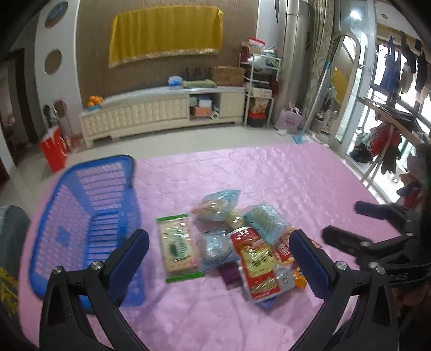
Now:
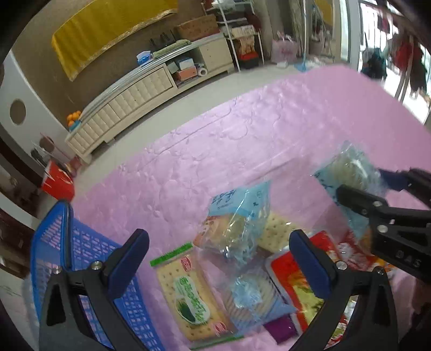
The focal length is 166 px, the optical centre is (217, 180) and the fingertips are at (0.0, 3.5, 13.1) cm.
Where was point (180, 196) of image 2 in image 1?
[187, 191]
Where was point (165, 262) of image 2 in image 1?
[166, 221]
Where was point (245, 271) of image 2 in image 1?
[215, 233]
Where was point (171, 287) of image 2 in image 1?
[167, 235]
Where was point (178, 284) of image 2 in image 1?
[173, 233]
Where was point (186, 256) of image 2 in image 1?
[182, 220]
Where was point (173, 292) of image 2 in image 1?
[168, 237]
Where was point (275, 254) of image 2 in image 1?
[233, 231]
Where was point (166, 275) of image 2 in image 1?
[166, 227]
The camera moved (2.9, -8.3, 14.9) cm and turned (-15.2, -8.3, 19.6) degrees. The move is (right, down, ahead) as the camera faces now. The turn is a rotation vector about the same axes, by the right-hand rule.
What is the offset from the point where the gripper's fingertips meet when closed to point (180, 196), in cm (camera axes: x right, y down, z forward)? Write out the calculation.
Match in image 1: (187, 191)
Lens distortion: small
Corrected for the turn = (187, 191) rotated by (15.2, 8.3, -19.6) degrees = (209, 153)
Parallax in y = 153 - 196 = -43 px
Pixels from centre = 153 - 180 = -27 px
Depth = (focal length * move down - pixels from centre * move ahead) / parallax = (166 * (-8.3) - (-27) * 14.9) / (-43) = (-1377.8 - (-402.3)) / (-43) = -975.5 / (-43) = 22.7 cm
Right of the camera: about -5.2 cm
Down from the camera: about 2.3 cm
From the fingertips = (right, down, depth) - fingertips = (-5.2, 2.3, 22.7) - (0.0, 3.5, 13.1) = (-5.2, -1.2, 9.6) cm
If I closed now, would that point be between the fingertips? no
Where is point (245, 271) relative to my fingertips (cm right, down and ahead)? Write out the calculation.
Match in image 1: (215, 233)
Lens distortion: too large to triangulate
Estimated depth: about 14.7 cm
Right of the camera: about 2.7 cm
Down from the camera: about 9.2 cm
From the fingertips = (right, down, depth) - fingertips = (2.7, 9.2, 14.7) - (0.0, 3.5, 13.1) = (2.7, 5.7, 1.6) cm
If I closed now, would that point be between the fingertips? no
